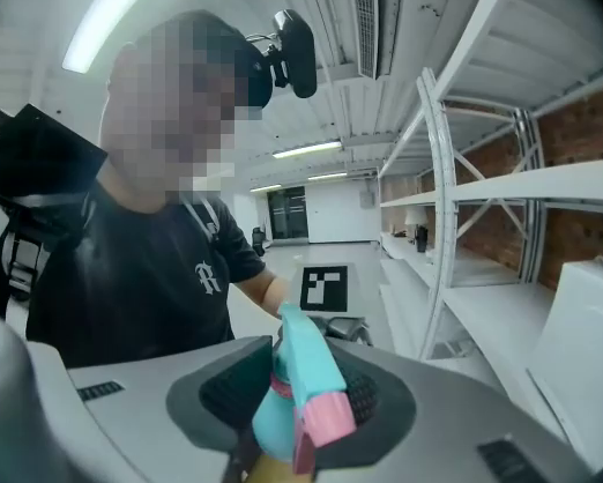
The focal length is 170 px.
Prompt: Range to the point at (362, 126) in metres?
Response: 2.77 m

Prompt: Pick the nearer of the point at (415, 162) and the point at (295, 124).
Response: the point at (415, 162)

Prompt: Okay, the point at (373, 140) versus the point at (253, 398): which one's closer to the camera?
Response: the point at (253, 398)

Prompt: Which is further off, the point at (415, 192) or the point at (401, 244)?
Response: the point at (415, 192)

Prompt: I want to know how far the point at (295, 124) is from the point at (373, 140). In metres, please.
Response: 1.63 m

